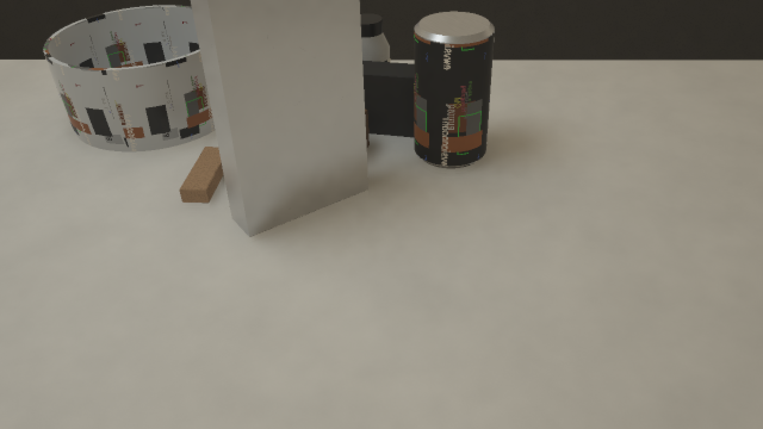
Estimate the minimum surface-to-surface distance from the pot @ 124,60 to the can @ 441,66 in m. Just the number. 0.20
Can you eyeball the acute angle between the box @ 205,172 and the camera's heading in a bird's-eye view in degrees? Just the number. 6
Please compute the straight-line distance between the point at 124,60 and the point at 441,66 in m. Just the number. 0.39
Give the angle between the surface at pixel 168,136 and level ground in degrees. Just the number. 85
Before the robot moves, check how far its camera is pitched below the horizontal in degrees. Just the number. 35
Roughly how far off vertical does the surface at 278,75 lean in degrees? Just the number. 0
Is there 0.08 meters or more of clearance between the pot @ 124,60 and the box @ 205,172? no
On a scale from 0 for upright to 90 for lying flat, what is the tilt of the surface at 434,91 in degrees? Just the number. 0
